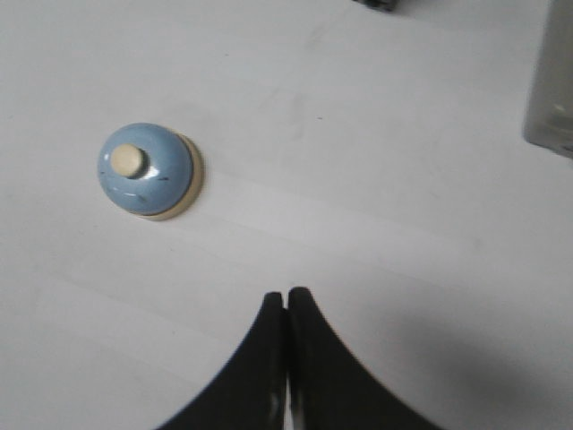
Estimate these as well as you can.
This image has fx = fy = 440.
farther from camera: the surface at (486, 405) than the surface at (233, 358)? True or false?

true

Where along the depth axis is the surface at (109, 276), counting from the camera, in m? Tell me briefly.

0.301 m from the camera.

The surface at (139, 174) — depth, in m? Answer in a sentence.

Its depth is about 0.272 m.

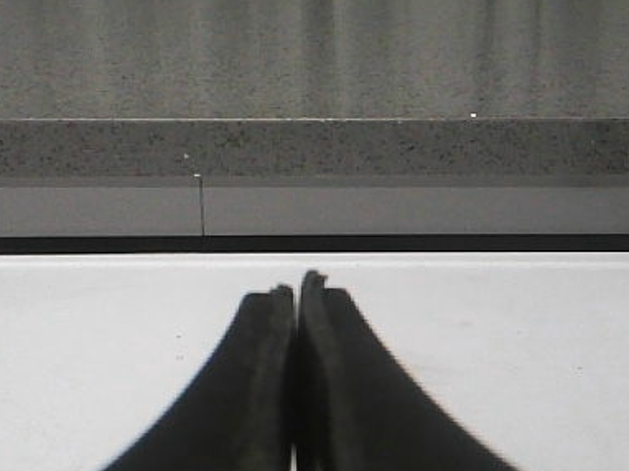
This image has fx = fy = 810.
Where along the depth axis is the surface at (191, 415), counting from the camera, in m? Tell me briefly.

0.086 m from the camera.

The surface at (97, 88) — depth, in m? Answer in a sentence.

Its depth is about 0.559 m.

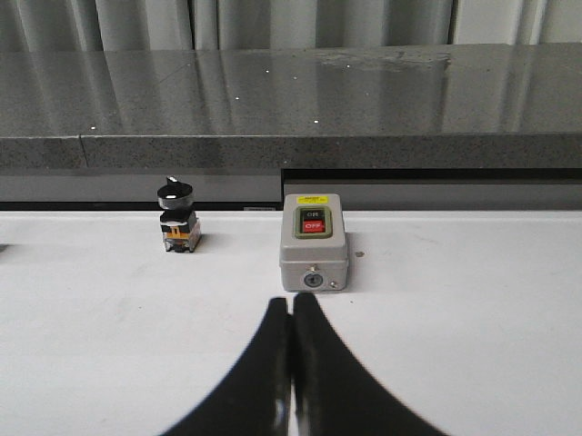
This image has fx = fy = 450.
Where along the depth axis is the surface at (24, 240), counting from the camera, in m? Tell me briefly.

0.488 m from the camera.

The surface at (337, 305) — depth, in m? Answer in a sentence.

Its depth is about 0.383 m.

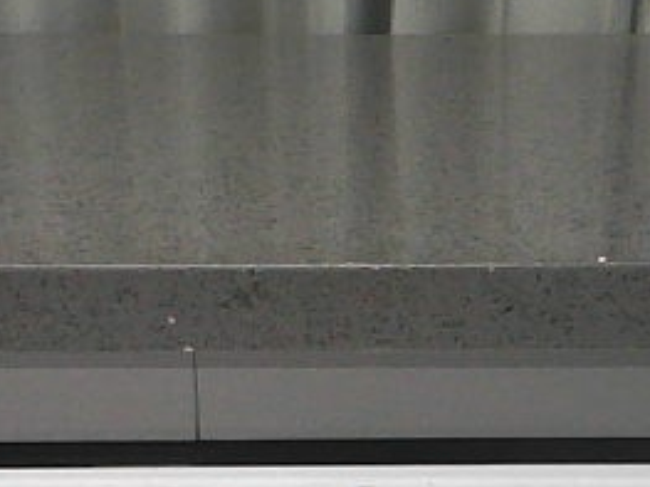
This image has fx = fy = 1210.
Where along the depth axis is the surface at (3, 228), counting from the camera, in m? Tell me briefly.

0.558 m from the camera.

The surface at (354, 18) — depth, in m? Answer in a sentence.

Its depth is about 1.095 m.

